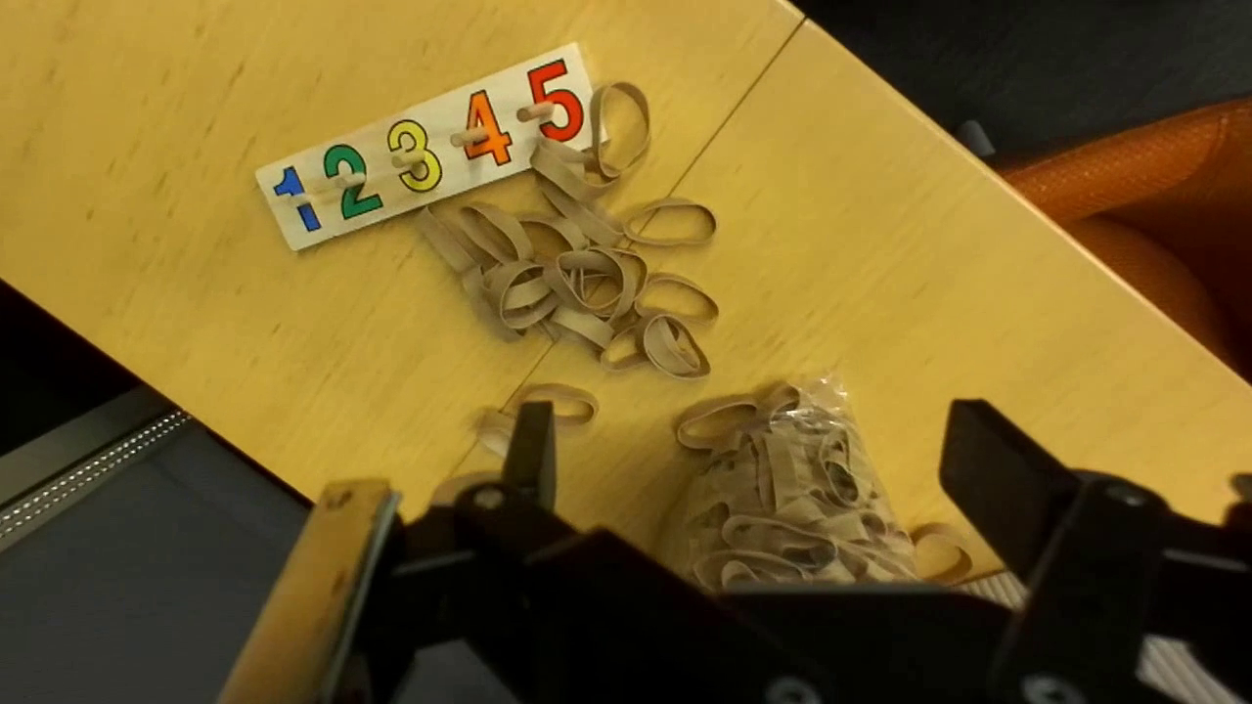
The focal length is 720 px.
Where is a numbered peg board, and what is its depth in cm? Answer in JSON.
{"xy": [393, 167], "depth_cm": 42.0}
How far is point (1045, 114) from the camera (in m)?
1.059
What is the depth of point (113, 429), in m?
0.526
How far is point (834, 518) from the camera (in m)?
0.353
